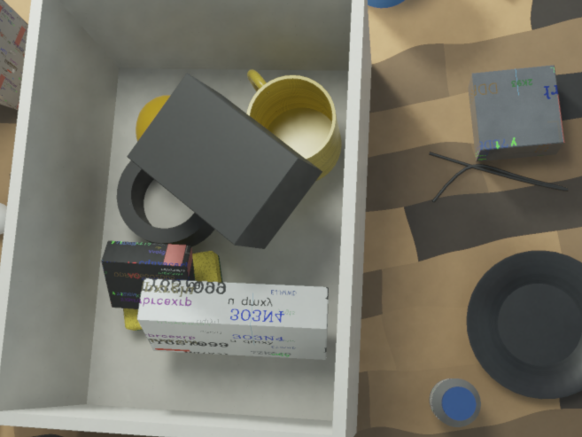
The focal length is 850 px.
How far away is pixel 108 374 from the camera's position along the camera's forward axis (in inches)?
36.08

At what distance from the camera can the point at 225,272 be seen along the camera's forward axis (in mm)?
922

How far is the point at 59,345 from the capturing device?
2.735 feet

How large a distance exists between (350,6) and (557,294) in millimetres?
361

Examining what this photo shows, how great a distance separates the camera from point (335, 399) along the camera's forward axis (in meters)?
0.671

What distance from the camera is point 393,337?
892 millimetres

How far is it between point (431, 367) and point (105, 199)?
1.311ft

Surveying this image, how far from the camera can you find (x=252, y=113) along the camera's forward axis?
0.858 metres

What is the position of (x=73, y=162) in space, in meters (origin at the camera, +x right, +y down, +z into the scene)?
(-0.219, -0.056, 0.852)

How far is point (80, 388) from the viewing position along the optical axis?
2.928ft

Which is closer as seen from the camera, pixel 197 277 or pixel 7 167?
pixel 197 277

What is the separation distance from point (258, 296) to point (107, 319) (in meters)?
0.223

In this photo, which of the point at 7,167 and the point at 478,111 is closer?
the point at 478,111

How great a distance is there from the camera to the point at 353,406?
2.614 ft

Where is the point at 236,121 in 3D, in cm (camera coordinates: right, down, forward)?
(-4.7, -8.3, 73.4)

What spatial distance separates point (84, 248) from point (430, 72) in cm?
42.0
